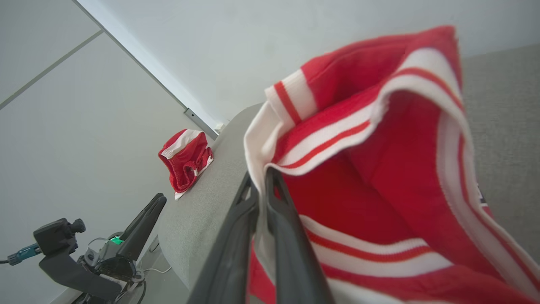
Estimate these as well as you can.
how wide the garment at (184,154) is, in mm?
The garment at (184,154): about 113 millimetres.
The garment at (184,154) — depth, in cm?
50.1 centimetres or so.
